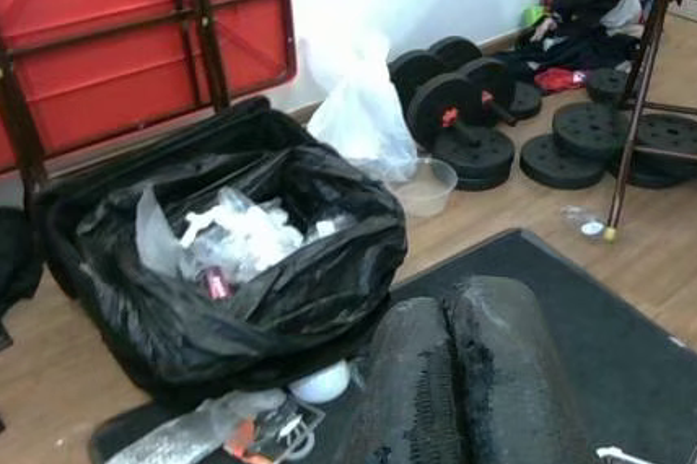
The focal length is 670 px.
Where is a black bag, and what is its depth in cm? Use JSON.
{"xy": [303, 315], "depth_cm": 101.5}
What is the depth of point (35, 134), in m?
1.20
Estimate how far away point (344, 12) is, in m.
1.62
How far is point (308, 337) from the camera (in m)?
0.99
